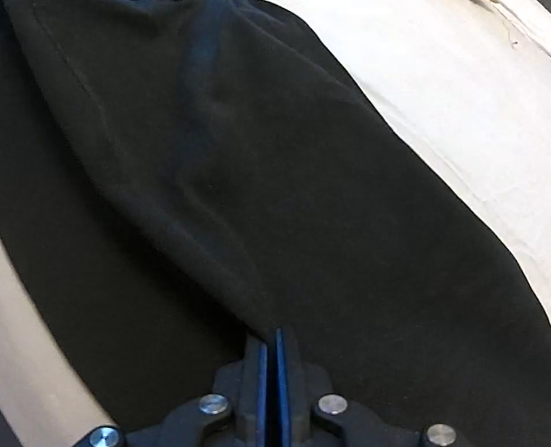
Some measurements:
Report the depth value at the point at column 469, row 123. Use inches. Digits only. 13.2
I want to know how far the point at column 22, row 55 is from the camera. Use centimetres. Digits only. 14.9
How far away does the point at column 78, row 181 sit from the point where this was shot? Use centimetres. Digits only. 13.2
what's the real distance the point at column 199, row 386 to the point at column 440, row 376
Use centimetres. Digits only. 10.8
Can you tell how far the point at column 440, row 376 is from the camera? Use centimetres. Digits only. 14.2
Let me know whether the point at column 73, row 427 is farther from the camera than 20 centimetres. No.
